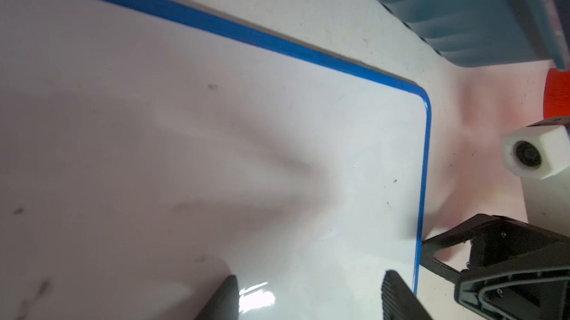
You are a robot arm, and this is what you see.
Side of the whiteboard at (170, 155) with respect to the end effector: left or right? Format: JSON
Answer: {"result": "left"}
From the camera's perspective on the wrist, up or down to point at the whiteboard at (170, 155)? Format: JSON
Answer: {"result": "up"}
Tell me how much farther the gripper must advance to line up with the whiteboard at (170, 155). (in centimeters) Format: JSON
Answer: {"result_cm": 1.2}
